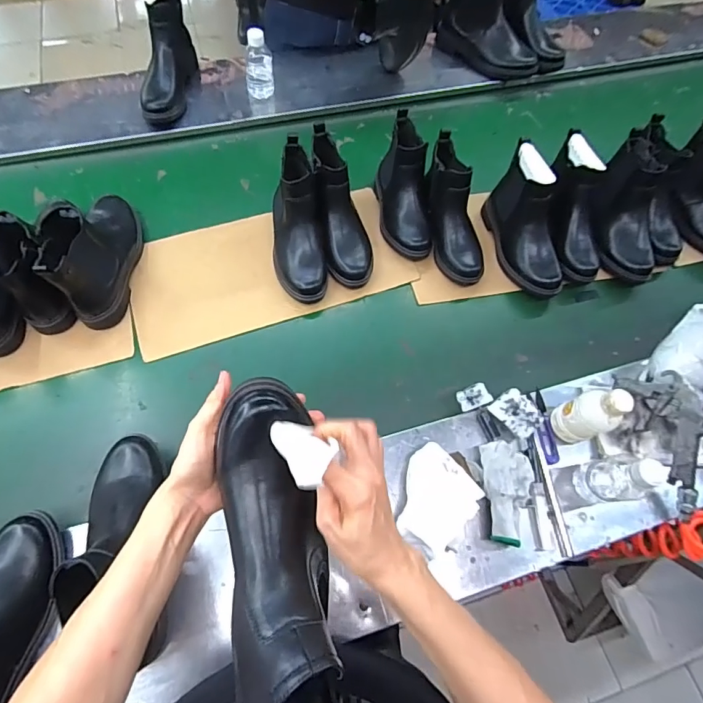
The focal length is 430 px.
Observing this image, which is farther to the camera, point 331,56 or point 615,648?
point 615,648

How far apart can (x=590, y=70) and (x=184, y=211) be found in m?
1.14

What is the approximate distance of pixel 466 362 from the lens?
2.534ft

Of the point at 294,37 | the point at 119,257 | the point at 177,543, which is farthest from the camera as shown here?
the point at 294,37

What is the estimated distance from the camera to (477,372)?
761 mm

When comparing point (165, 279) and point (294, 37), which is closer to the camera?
point (165, 279)

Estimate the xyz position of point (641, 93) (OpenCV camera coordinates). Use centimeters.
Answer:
(80.0, -71.4, 120.4)

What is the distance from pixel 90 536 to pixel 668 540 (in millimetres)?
827

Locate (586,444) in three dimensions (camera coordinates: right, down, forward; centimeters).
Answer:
(36.7, 14.5, 70.0)

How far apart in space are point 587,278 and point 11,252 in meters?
0.96

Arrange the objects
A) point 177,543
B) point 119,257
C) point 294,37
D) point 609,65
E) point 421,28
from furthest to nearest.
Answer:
point 609,65 > point 294,37 > point 421,28 > point 119,257 > point 177,543

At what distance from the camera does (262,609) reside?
32.0 cm

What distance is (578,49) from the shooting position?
1203 millimetres

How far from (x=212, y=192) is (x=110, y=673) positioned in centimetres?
82.5

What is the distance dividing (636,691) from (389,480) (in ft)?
3.98

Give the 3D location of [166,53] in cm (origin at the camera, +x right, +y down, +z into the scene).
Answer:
(-40.3, -65.0, 90.1)

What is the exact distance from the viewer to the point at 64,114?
940mm

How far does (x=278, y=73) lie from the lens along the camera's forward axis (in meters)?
1.03

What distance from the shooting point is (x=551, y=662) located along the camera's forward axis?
49.80 inches

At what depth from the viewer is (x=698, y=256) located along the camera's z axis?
3.061ft

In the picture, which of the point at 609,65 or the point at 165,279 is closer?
the point at 165,279

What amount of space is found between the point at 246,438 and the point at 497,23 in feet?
3.93

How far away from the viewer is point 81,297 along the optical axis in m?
0.66
